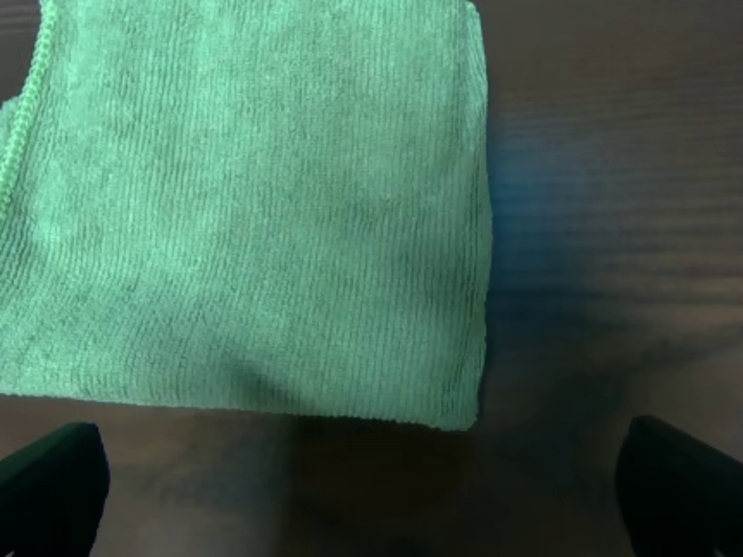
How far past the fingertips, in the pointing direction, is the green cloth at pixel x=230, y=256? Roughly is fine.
The approach-axis offset between the TCP and the green cloth at pixel x=230, y=256 is 3in.
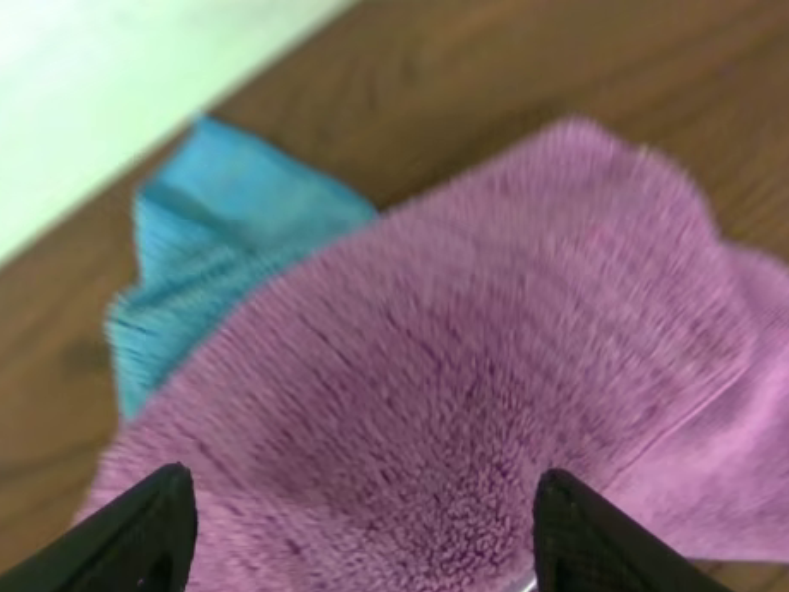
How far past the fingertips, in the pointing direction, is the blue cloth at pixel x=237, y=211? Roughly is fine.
The approach-axis offset between the TCP and the blue cloth at pixel x=237, y=211 is 7in.
